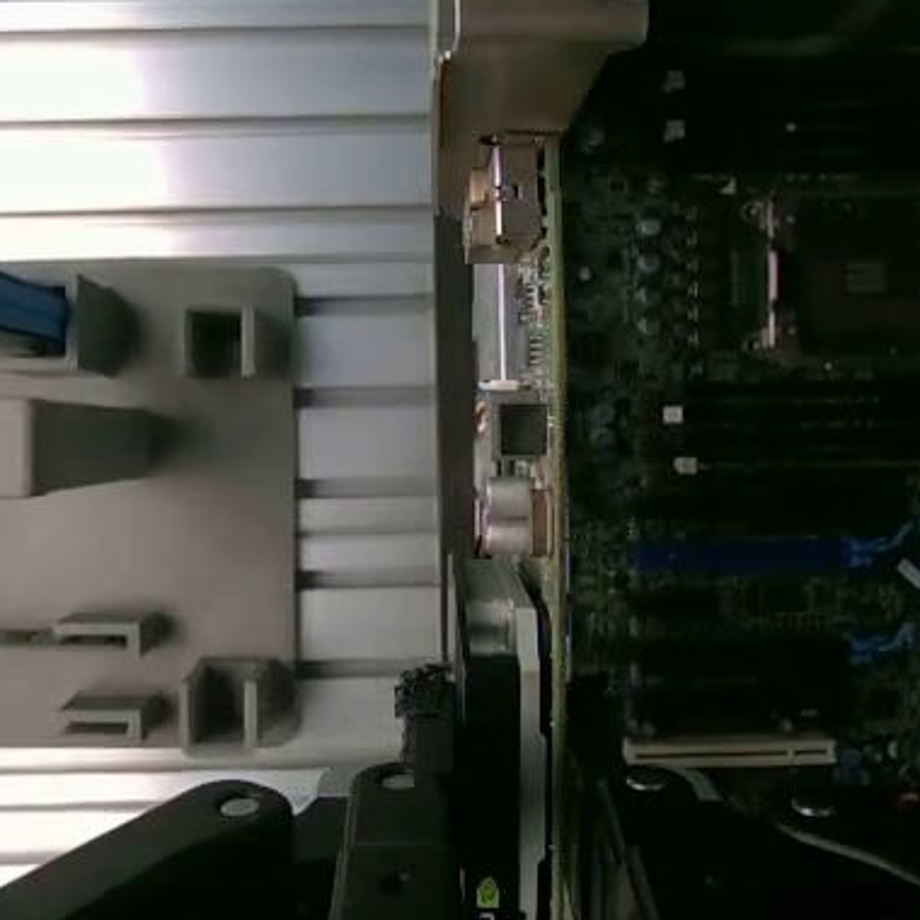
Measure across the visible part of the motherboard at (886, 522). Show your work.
Actual span: about 30.4 cm
Edges: (886, 64), (886, 780)
Apparent span = 780 - 64 = 716 px
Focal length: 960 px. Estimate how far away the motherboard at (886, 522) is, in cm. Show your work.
Depth = focal length * actual span / apparent span = 960 * 30.4 / 716 = 40.8 cm
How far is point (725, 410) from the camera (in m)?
0.397
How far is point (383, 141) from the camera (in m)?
0.416
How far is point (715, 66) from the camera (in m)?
0.397
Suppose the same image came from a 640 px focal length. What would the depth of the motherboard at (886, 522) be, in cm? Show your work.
Depth = focal length * actual span / apparent span = 640 * 30.4 / 716 = 27.2 cm
